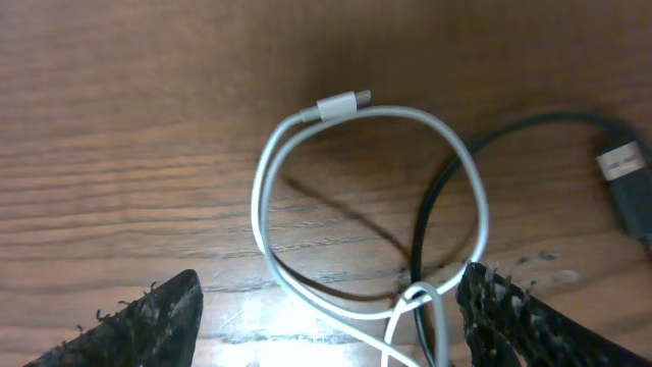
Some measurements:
What's the camera depth reading for the surface at [335, 152] in centimeters? A rough figure will do.
16
How far does the camera sit from the surface at [336, 128] in centimeters? A rough figure will do.
15
Work out how far the surface at [336, 128] is from the surface at [596, 194]. In centimeters, please. A rough figure will do.
12
Which is nearest the camera out of the surface at [125, 262] and the surface at [462, 338]?
surface at [462, 338]
Please tell me the depth of the surface at [596, 194] as seen from the camera. In centimeters, please. A rough figure will do.
15
